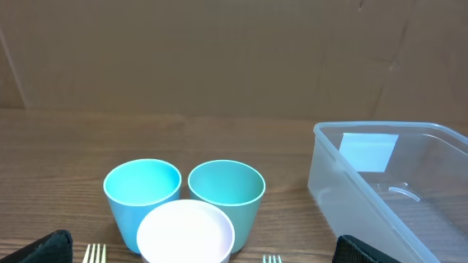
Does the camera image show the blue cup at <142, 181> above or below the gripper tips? Above
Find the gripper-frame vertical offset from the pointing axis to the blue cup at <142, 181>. 9.4 cm down
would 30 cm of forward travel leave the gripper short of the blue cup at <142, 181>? No
